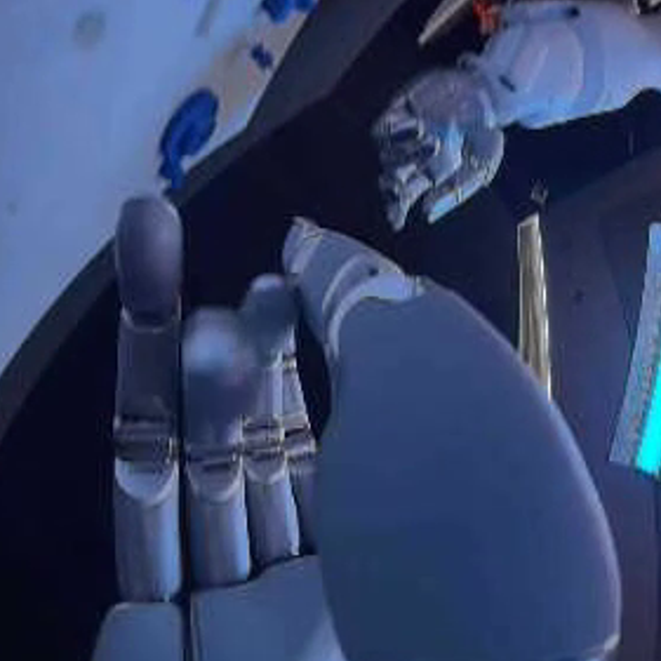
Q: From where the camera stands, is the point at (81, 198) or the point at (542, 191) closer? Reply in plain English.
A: That's the point at (81, 198).
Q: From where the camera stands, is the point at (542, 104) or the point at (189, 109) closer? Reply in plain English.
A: That's the point at (189, 109).
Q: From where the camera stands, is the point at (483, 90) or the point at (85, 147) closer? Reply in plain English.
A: That's the point at (85, 147).
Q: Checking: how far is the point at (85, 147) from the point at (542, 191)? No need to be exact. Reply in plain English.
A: That's roughly 364 cm.
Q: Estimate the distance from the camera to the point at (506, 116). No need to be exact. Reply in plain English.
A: I'd estimate 29 cm.
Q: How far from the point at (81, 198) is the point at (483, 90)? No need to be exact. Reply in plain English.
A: Roughly 38 cm in a straight line.
